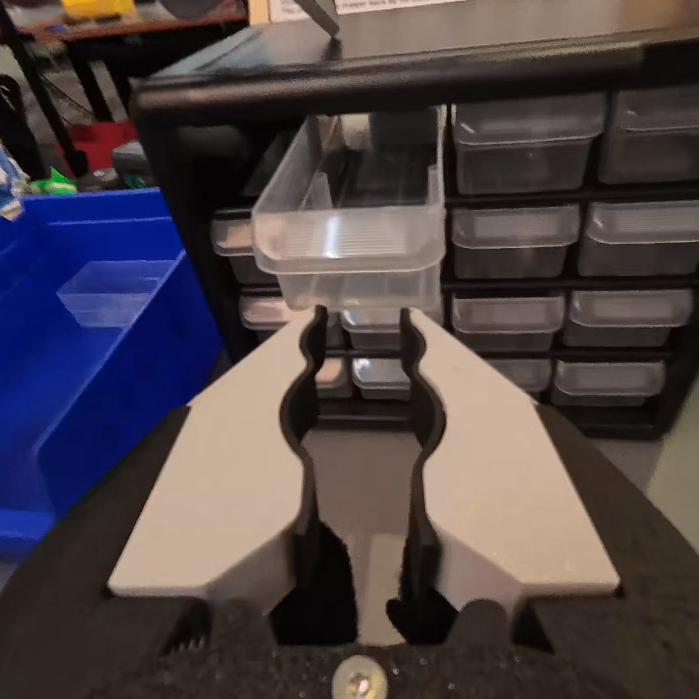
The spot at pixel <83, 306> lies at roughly 434 millimetres from the camera.
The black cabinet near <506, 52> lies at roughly 170 millimetres from the camera.
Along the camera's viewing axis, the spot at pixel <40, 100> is 997 millimetres out.
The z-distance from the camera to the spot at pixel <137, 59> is 2527 millimetres.
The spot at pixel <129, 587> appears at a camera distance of 64 millimetres.
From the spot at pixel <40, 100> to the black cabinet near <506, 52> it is 1139 millimetres.
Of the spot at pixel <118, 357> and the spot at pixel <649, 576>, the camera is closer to the spot at pixel <649, 576>.
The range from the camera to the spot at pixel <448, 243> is 232 millimetres.
